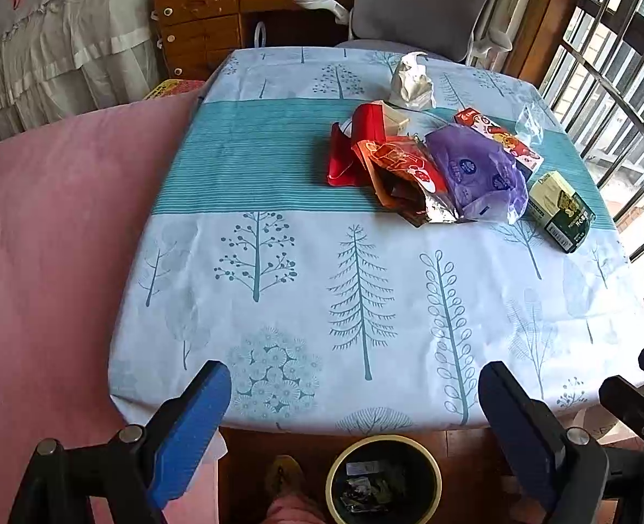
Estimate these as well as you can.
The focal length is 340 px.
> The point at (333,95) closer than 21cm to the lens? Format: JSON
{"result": false}
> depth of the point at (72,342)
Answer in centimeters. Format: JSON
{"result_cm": 41.8}
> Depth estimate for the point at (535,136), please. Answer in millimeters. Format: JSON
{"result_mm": 432}
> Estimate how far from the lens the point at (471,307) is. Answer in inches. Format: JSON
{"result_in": 12.2}
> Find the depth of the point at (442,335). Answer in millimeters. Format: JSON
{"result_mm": 296}
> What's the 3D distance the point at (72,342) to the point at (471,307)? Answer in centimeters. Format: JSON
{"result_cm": 57.0}
